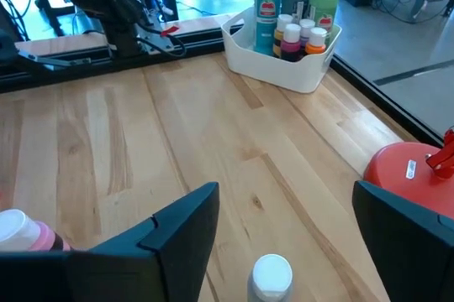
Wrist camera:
How deep is the white cap @ (272, 271) relative to the fingertips, in the gripper's pointing direction in cm? Return JSON. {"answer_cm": 4.7}
What planar nudge makes the fingers point straight at the white cap @ (272, 271) in cm? Return JSON. Use signs: + is left and down. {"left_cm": 0.7, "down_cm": 8.6}
